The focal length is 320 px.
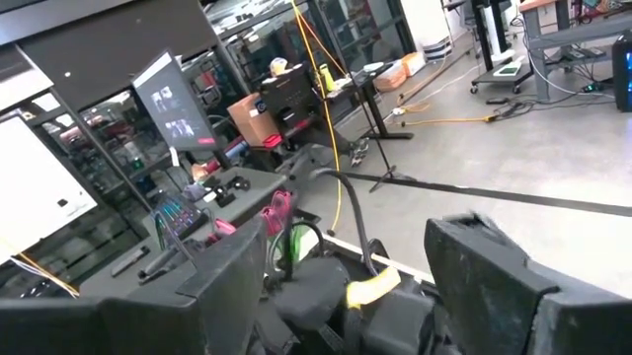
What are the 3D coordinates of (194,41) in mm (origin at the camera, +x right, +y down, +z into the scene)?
(-1395, -1490, 3475)

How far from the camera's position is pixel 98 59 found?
120.52 inches

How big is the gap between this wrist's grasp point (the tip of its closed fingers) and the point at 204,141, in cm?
102.2

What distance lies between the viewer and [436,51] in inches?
212.07

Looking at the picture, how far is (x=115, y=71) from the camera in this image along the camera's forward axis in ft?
10.35

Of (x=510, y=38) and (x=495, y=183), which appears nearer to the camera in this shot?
(x=495, y=183)

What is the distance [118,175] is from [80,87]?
3.008ft

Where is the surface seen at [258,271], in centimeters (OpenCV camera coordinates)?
(-1.9, 2.7, 9.4)

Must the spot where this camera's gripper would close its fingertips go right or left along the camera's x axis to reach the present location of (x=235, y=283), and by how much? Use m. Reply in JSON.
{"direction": "left", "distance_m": 0.031}

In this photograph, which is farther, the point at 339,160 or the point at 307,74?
the point at 339,160

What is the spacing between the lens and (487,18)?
3.63m

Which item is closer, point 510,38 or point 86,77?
point 86,77

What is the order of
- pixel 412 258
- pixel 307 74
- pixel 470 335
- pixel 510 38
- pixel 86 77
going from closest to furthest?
pixel 470 335, pixel 412 258, pixel 307 74, pixel 86 77, pixel 510 38

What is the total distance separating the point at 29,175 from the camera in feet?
8.35

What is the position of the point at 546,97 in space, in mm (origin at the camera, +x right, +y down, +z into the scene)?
(2028, -738, 2879)

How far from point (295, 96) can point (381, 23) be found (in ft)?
12.20

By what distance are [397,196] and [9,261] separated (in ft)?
10.29

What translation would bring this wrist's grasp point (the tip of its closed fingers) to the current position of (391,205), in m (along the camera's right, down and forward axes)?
(0.539, 0.195, 2.443)

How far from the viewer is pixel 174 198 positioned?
4.046ft

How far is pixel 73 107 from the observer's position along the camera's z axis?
3014 millimetres

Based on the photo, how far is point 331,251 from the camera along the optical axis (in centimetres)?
88.4

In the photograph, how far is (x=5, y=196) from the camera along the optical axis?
8.169ft

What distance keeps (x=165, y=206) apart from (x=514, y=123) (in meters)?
2.84

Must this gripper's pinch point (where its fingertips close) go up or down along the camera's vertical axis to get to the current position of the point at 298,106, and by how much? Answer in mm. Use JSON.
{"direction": "up", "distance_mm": 598}

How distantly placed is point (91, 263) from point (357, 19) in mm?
4893

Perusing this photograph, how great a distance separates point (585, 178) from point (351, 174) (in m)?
1.90

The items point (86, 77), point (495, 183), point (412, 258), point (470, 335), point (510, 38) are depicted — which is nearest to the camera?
point (470, 335)
